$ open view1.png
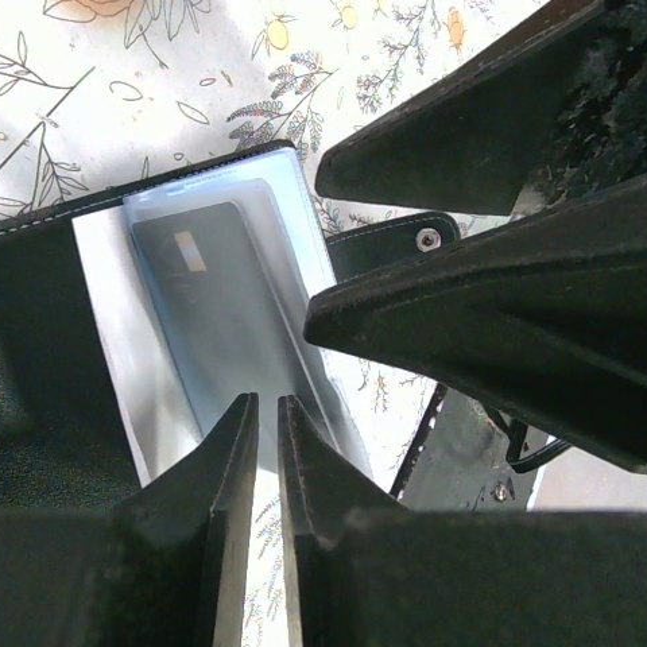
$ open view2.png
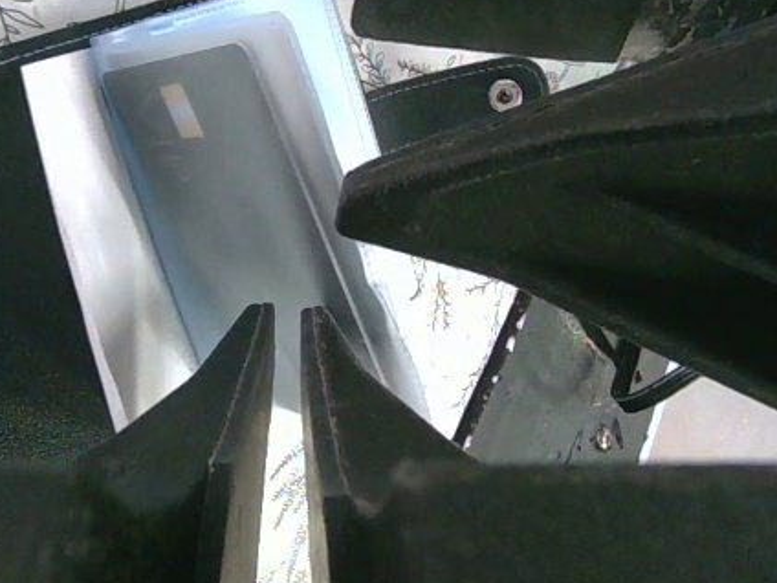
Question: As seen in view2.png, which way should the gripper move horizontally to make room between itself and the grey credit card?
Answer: right

